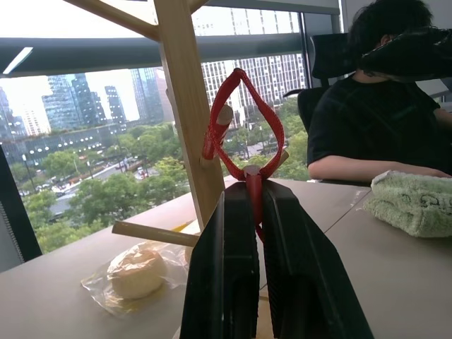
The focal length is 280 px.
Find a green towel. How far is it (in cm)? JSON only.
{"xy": [416, 202], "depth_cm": 33.9}
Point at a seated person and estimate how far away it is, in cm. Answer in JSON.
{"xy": [368, 120], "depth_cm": 85.9}
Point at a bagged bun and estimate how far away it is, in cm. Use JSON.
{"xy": [133, 271], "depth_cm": 33.8}
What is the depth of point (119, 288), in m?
0.332
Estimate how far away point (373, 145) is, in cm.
86.3
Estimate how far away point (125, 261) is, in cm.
35.6
